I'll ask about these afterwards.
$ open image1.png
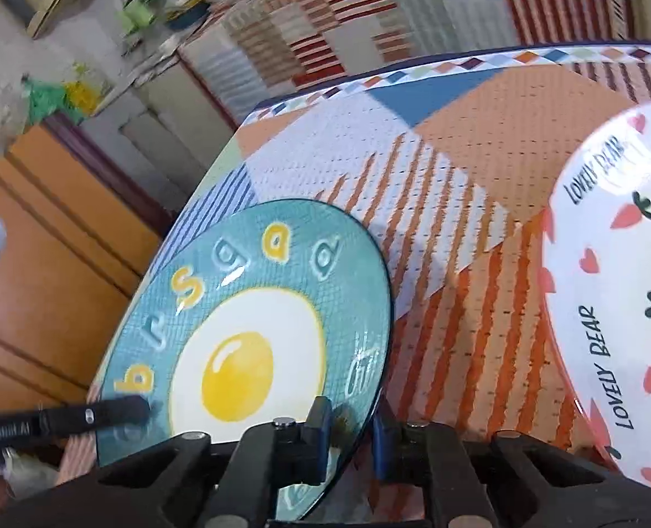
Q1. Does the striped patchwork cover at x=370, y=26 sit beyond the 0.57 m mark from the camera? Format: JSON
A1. {"result": true}

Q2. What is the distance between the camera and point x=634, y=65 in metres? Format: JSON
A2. {"result_m": 0.204}

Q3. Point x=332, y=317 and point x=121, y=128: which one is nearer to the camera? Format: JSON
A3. {"result": "point x=332, y=317"}

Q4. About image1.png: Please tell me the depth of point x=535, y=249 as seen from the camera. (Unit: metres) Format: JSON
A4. {"result_m": 0.172}

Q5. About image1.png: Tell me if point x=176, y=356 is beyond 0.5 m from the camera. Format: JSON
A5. {"result": false}

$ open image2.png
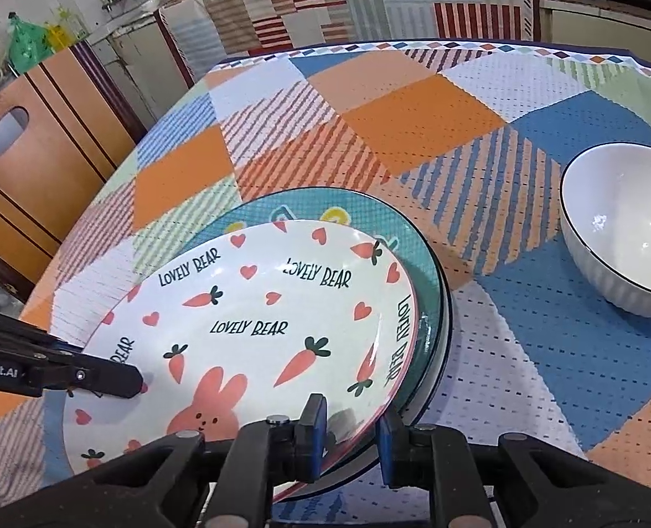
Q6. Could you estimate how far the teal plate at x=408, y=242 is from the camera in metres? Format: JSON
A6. {"result_m": 0.215}

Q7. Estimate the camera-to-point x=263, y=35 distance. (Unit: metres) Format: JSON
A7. {"result_m": 1.324}

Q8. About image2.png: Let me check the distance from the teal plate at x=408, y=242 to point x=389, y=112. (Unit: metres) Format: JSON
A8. {"result_m": 0.227}

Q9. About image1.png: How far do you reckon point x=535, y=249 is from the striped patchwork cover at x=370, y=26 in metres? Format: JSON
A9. {"result_m": 1.046}

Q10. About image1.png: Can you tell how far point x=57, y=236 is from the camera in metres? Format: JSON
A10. {"result_m": 0.454}

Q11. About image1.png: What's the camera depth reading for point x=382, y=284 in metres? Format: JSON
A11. {"result_m": 0.168}

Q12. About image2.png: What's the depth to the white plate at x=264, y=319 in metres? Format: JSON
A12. {"result_m": 0.229}

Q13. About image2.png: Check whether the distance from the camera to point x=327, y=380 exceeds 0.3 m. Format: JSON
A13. {"result": false}

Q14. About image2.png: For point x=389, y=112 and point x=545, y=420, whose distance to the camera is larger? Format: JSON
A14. {"result": "point x=389, y=112"}

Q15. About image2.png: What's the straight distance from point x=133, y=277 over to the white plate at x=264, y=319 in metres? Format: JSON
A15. {"result_m": 0.202}

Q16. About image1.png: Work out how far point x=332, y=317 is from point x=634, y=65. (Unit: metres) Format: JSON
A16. {"result_m": 0.270}

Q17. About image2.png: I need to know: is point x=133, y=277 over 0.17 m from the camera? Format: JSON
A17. {"result": true}

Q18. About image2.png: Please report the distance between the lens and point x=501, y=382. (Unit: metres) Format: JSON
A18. {"result_m": 0.207}

